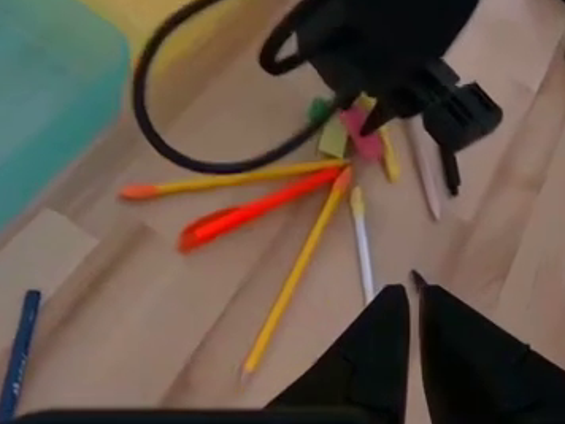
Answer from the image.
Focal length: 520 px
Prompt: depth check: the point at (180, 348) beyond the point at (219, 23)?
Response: nope

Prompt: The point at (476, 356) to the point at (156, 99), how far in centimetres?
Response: around 38cm

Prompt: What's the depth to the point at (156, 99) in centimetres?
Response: around 42cm

